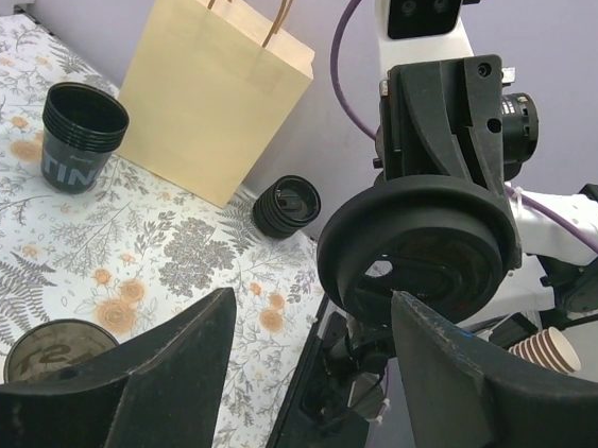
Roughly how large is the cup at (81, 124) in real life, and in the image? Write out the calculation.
Actual size ≈ 13.7 cm
Opposite edges: (60, 190), (94, 88)
Size in the image = √((94 − 60)² + (190 − 88)²) = 108 px
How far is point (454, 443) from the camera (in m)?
0.081
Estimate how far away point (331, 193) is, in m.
0.812
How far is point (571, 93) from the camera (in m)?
0.618
